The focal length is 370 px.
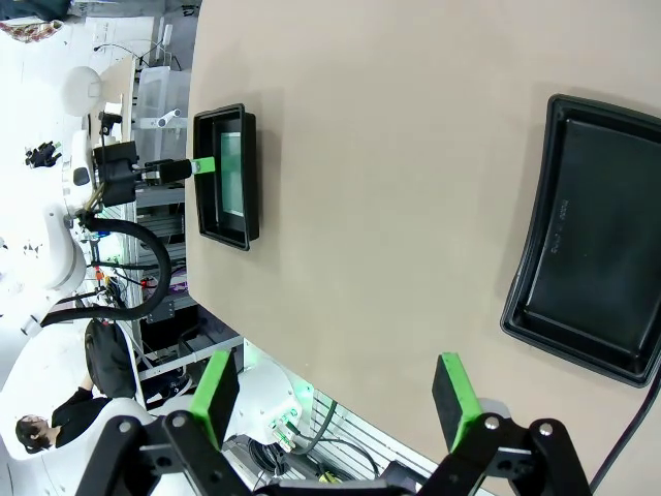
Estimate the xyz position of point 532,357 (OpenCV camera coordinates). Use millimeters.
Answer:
(180, 87, 287)

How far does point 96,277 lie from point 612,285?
2.04m

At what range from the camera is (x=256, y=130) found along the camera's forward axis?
0.48 meters

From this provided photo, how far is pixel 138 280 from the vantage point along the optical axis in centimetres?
154.0

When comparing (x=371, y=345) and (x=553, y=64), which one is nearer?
(x=553, y=64)

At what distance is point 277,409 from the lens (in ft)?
2.36

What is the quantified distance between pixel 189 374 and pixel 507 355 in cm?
241.9

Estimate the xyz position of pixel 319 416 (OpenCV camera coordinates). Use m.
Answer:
(-0.021, 0.328, 0.720)

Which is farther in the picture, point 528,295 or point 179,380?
point 179,380

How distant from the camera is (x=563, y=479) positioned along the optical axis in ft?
0.22

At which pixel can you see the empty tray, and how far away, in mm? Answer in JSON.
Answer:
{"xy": [593, 248], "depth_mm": 238}

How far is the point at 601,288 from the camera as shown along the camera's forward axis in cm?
23.7

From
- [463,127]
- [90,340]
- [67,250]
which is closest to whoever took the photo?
[463,127]

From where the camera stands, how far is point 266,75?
1.483 ft

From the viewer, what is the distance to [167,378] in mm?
2190

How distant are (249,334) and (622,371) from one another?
52.0cm

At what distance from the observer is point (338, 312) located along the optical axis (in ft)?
1.45

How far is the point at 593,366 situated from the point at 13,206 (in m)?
0.66
